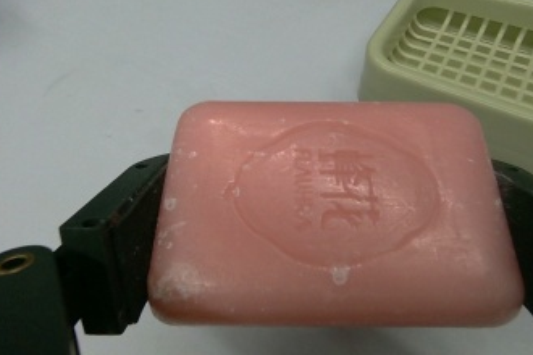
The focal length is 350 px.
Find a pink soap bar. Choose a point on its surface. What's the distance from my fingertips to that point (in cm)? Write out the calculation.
Where the fingertips would meet: pixel (319, 181), depth ≈ 11.2 cm
Pink soap bar: pixel (331, 225), depth ≈ 6.9 cm
Forward = object depth - fingertip depth = 6.9 - 11.2 = -4.3 cm
Right of the fingertips ≈ -0.1 cm
Down from the fingertips ≈ 0.6 cm
Distance = √(forward² + right² + down²) = √((-4.3)² + (-0.1)² + 0.6²) = 4.3 cm
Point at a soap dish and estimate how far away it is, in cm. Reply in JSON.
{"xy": [524, 58], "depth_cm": 18.3}
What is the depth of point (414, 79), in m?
0.160
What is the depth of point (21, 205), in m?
0.182
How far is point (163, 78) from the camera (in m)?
0.223
